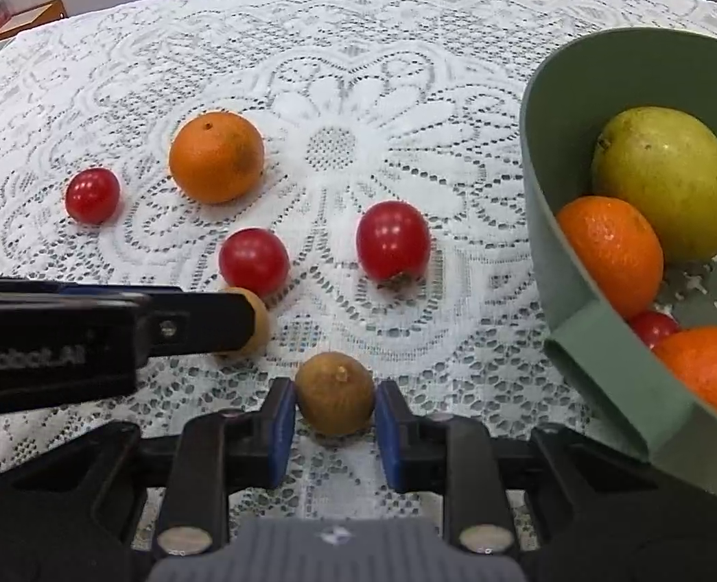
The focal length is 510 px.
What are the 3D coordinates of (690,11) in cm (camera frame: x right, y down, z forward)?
(32.8, -26.6, 36.7)

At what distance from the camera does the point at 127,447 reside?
83 mm

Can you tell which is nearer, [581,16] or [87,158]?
[87,158]

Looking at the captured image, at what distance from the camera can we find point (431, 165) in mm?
255

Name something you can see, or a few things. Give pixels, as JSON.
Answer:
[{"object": "green bowl", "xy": [551, 194]}]

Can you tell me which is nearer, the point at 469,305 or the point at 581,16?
the point at 469,305

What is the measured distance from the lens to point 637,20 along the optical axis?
1.150ft

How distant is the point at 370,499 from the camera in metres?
0.163

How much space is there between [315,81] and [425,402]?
0.225 meters

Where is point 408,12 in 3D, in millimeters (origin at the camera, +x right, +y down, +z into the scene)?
(42, -221, 367)

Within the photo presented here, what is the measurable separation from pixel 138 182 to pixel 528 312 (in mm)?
218

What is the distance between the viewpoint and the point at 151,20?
426 millimetres

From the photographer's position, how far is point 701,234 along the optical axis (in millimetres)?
166

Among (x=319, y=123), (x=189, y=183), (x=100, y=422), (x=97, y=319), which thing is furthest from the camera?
(x=319, y=123)

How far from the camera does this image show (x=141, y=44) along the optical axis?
1.291 feet

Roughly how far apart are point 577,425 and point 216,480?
0.460 ft

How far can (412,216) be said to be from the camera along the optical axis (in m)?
0.201

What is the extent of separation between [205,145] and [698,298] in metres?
0.237
